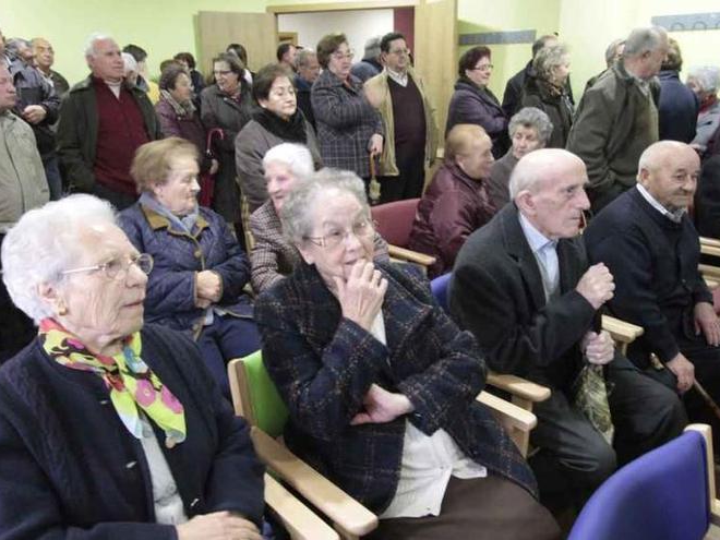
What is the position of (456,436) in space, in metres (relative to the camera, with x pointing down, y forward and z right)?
(0.39, 1.50, 0.23)

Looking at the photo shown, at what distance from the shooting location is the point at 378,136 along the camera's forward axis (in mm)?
3810

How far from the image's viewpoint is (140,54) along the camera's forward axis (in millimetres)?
5554

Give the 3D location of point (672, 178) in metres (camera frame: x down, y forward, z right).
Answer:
(-0.32, 2.21, 1.08)

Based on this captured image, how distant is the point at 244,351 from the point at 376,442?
0.86 metres

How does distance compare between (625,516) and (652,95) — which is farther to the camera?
(652,95)

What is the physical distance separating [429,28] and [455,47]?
0.45 metres

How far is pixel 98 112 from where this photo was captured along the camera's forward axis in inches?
124

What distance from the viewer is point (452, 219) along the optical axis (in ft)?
9.43

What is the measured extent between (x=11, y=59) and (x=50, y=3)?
2211mm

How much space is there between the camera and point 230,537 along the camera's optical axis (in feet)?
3.85

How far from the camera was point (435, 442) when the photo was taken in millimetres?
1496

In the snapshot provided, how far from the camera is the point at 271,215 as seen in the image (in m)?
2.39

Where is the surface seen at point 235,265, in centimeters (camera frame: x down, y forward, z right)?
(-2, 233, -46)

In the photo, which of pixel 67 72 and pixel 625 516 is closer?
pixel 625 516

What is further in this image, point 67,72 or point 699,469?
point 67,72

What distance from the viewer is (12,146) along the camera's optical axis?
2.67m

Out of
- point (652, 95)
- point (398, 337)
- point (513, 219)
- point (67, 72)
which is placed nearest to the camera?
point (398, 337)

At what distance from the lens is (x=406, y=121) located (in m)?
4.11

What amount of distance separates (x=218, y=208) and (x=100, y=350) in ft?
10.8

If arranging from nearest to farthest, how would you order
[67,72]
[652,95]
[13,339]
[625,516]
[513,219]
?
[625,516]
[513,219]
[13,339]
[652,95]
[67,72]

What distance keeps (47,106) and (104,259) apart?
10.1ft

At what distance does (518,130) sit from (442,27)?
348 centimetres
